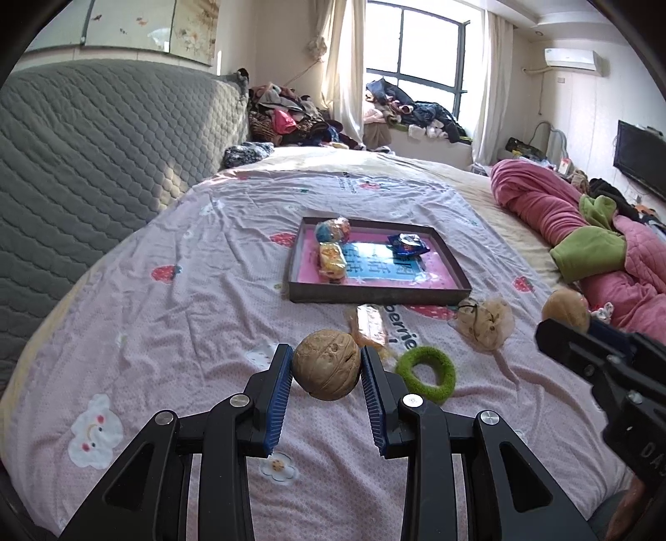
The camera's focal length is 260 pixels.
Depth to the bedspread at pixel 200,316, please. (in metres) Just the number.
0.333
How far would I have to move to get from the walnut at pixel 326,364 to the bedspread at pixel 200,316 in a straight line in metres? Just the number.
0.294
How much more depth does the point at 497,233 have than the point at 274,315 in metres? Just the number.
0.265
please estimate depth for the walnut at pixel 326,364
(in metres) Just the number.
0.103
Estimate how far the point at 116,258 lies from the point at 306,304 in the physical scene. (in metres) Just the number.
0.437
